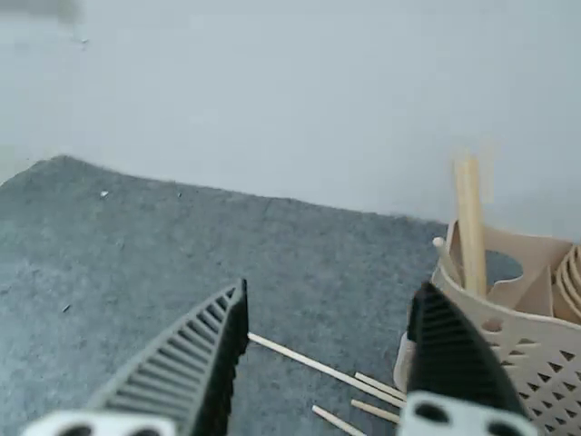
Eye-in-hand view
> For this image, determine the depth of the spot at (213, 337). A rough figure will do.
The depth is 9 cm.
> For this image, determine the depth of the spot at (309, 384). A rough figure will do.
The depth is 35 cm.
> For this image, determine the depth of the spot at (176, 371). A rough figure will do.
The depth is 8 cm.
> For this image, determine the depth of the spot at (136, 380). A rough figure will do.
The depth is 8 cm.
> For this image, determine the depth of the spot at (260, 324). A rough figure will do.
The depth is 39 cm.
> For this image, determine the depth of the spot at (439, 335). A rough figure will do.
The depth is 9 cm.
